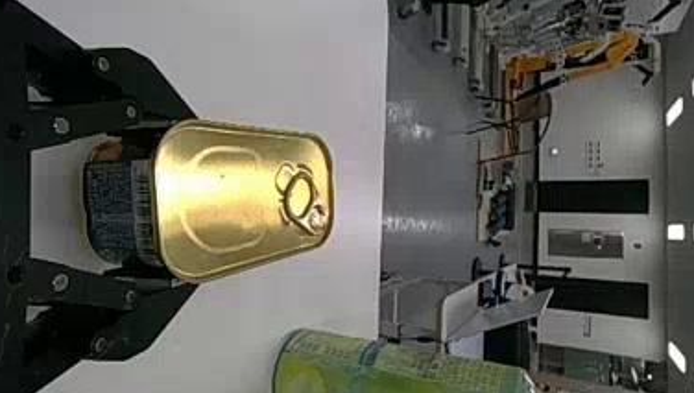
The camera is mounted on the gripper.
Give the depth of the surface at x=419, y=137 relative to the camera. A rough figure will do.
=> Approx. 292 centimeters.
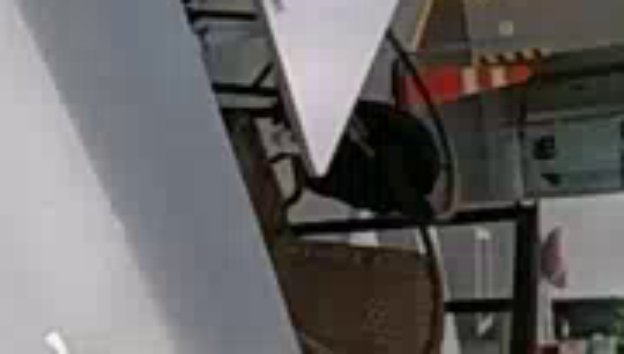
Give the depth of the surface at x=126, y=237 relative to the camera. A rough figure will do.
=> Approx. 43 centimeters.
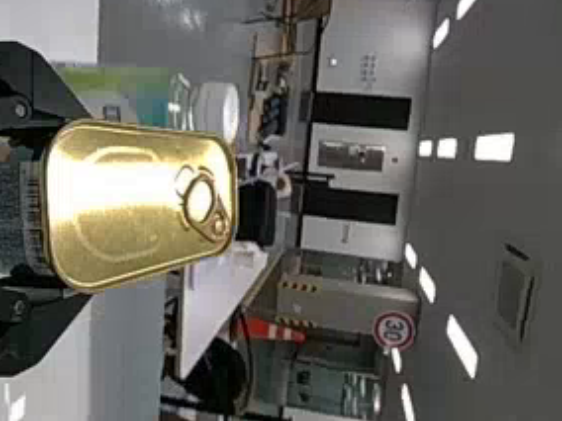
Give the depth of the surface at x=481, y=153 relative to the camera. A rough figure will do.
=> Approx. 506 centimeters.
